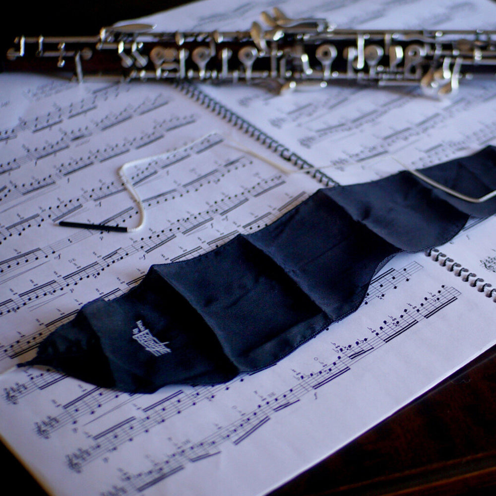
What distance is the spot at pixel (126, 334) from the camera at in cm? -> 38.5 centimeters
What distance is the spiral binding seen at (254, 132) from the camera at in cm? -> 50.6 centimeters
What distance is the spot at pixel (76, 329) from the camera at in cm? -> 38.4 centimeters
